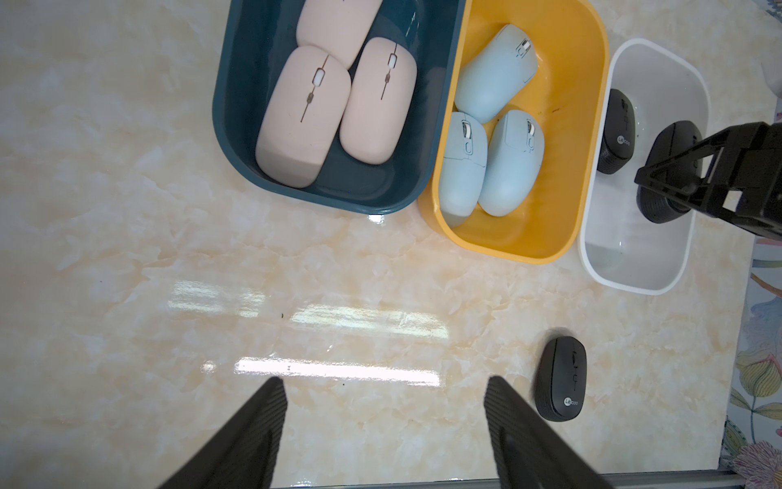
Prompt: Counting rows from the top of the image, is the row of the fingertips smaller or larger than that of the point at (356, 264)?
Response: Larger.

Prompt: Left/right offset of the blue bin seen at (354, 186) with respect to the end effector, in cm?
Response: Left: 3 centimetres.

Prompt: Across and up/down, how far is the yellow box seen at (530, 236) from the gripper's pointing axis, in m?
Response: Right: 0.16 metres and down: 0.05 metres.

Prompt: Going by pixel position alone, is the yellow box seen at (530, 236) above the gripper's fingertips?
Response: Yes.

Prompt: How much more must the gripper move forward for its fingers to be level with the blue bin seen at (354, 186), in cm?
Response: Approx. 20 centimetres.

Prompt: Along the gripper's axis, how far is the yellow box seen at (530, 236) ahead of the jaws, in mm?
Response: Approx. 214 millimetres.

